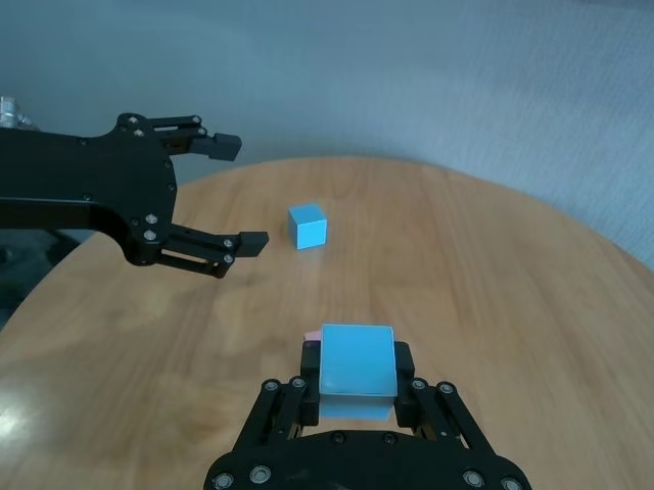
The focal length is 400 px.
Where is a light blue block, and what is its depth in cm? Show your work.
Location: (358, 352)
Opposite edges: (356, 417), (360, 324)
Span in the image = sqrt((360 - 356)**2 + (417 - 324)**2) = 93 px
True span ~ 3.5 cm
Distance from the camera = focal length * true span / span in the image = 400 * 3.5 / 93 = 15.1 cm
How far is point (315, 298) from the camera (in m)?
0.352
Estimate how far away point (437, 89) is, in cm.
50.3
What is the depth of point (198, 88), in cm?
72.2
